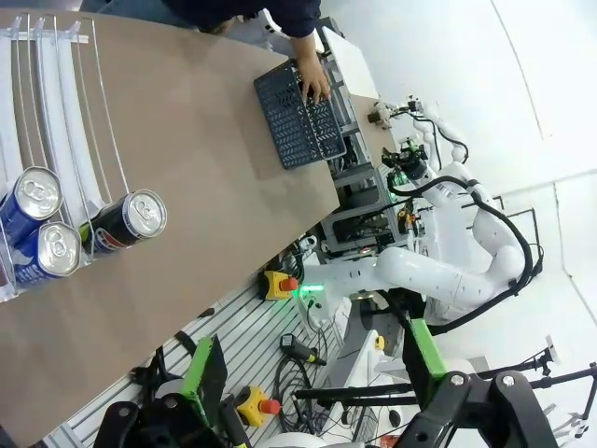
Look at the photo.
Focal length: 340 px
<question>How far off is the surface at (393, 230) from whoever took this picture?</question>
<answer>9.1 ft</answer>
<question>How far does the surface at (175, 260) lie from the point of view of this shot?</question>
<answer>1.8 ft</answer>
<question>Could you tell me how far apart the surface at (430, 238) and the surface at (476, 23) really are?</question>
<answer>9.6 ft</answer>
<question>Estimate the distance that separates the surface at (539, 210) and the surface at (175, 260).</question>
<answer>14.7 ft</answer>
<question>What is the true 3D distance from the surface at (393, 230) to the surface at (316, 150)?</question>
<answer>6.7 ft</answer>
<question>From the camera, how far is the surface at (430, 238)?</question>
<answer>9.1 ft</answer>
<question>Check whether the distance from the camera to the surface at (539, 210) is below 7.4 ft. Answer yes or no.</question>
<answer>No</answer>
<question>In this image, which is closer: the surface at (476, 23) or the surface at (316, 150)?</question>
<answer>The surface at (316, 150)</answer>
